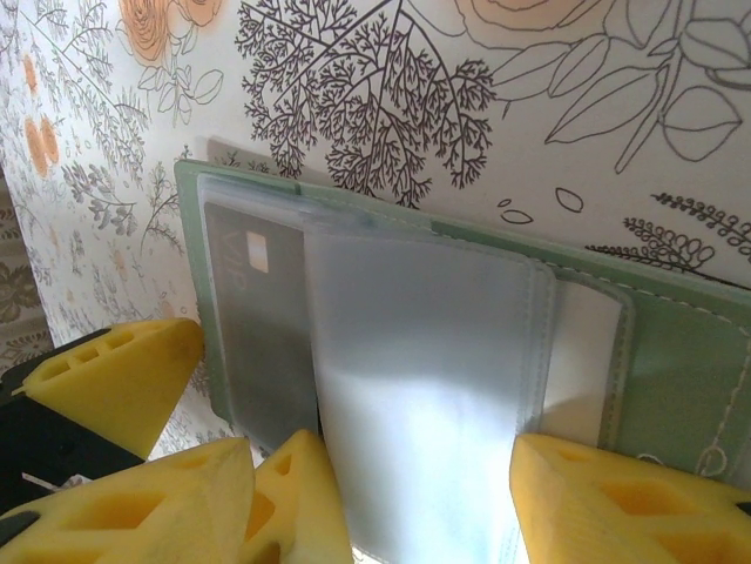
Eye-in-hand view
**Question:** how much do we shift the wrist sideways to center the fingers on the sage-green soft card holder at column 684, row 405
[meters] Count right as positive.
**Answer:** 0.047

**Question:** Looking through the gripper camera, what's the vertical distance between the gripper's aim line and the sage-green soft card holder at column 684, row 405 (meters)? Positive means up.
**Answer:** 0.023

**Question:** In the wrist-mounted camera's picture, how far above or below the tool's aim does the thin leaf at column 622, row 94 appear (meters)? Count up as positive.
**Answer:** 0.068

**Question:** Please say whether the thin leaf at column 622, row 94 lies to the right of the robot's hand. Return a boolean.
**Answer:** true

